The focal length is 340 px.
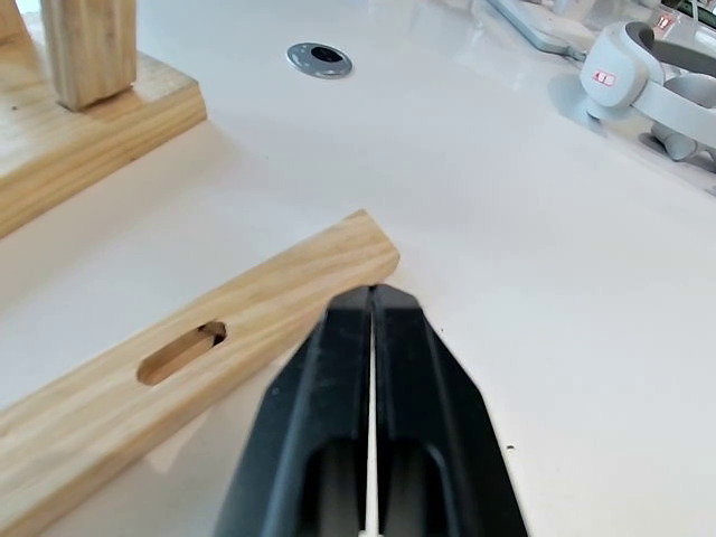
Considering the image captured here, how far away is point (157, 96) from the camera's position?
19.2 cm

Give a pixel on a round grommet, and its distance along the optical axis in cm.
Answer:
(326,55), 31.1 cm

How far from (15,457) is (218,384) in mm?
58

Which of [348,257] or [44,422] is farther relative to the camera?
[348,257]

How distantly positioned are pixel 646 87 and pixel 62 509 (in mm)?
469

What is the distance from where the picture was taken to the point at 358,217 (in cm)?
18.2

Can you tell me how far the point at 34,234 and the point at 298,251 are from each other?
123 millimetres

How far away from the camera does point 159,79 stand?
0.200 meters

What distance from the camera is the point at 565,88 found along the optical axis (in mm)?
405

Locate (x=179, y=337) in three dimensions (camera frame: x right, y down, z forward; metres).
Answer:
(-0.067, 0.019, 0.125)

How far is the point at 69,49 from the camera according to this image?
0.491ft

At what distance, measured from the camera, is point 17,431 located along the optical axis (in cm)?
10.1

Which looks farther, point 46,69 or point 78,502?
point 46,69

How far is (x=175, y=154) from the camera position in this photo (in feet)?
0.668

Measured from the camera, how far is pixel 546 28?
463mm

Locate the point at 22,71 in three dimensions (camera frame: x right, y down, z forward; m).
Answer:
(-0.187, -0.118, 0.181)

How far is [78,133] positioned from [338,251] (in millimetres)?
139

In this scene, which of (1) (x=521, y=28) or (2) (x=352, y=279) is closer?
(2) (x=352, y=279)
